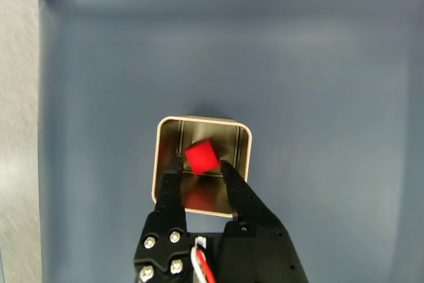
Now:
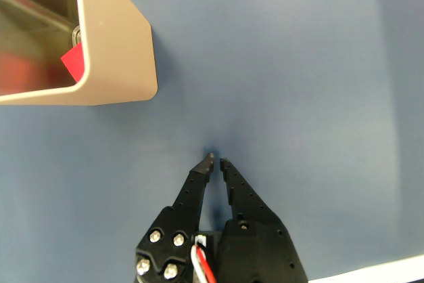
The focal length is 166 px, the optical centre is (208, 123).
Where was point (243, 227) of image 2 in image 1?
on the gripper
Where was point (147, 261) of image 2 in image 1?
on the gripper
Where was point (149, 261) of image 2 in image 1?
on the gripper
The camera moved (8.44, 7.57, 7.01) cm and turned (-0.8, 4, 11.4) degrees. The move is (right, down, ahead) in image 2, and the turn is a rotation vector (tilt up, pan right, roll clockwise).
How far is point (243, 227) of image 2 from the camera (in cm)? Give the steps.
Match in image 1: it moves with the camera, so can't triangulate
Depth ≈ 8.2 cm
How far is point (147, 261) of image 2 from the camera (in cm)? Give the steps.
Match in image 1: it moves with the camera, so can't triangulate
Depth ≈ 7.0 cm
